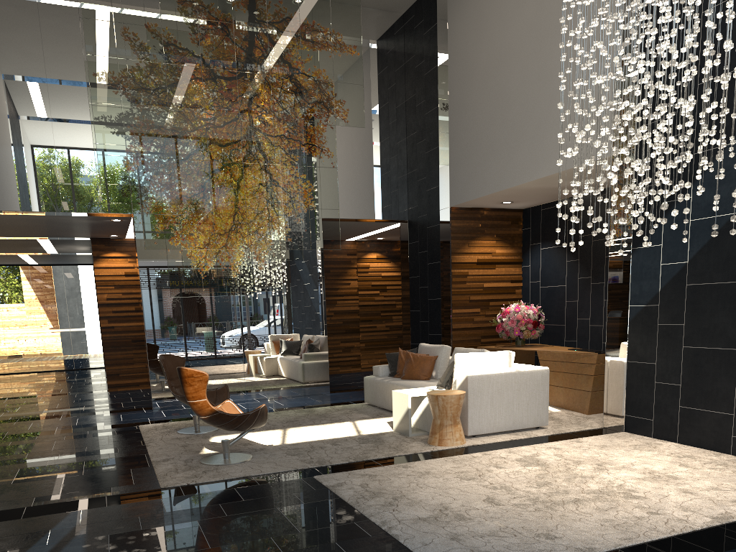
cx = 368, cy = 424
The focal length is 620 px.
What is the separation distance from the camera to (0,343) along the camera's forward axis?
16.2 m

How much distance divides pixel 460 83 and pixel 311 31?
2.14 meters

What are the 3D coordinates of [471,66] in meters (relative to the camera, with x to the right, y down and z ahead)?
(1.38, -4.80, 8.30)

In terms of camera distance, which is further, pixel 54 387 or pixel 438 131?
pixel 54 387

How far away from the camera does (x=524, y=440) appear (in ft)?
20.6

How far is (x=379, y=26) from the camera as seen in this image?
970cm

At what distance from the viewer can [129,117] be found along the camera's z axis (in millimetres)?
7727

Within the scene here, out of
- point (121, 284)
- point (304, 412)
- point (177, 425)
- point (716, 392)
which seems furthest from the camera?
point (121, 284)

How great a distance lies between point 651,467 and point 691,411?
3.39ft

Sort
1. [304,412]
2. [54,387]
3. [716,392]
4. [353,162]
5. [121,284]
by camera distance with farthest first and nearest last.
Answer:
[54,387] → [121,284] → [353,162] → [304,412] → [716,392]

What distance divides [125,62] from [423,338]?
5.64 meters

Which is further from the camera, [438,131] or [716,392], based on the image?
[438,131]

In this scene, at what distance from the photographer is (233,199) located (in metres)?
8.37

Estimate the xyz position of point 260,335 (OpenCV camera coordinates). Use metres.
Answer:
(-1.68, -1.40, 9.72)

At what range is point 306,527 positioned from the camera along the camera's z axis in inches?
157

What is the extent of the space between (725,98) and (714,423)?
8.57 feet

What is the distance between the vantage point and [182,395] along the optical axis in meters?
7.02

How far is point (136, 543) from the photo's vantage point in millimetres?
3828

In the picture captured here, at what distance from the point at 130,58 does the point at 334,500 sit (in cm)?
651

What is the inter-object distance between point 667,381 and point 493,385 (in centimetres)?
164

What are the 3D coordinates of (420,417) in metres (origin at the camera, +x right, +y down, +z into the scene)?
(0.57, -0.08, 6.80)

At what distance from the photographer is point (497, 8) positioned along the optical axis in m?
7.66

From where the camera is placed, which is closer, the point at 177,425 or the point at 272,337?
the point at 177,425
